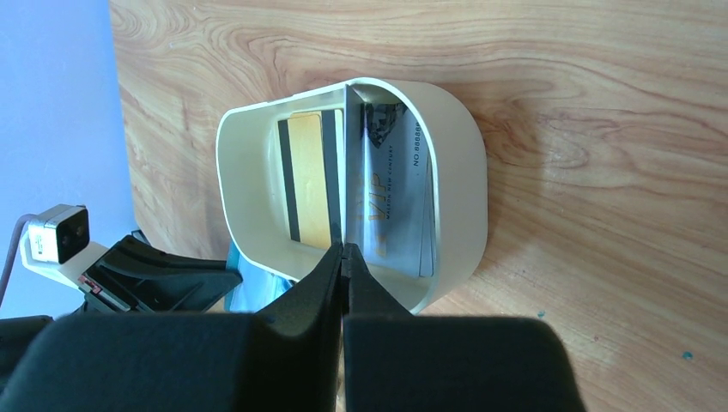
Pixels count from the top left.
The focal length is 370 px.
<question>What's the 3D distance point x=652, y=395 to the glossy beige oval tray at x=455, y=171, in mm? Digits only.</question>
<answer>104</answer>
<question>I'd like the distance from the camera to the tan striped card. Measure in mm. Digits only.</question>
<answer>241</answer>
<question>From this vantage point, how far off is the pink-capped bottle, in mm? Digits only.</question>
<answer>not in frame</answer>
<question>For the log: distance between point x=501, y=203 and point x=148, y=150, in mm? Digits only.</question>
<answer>559</answer>
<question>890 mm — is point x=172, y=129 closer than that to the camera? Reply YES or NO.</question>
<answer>YES</answer>
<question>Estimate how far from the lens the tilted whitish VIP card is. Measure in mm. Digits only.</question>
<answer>190</answer>
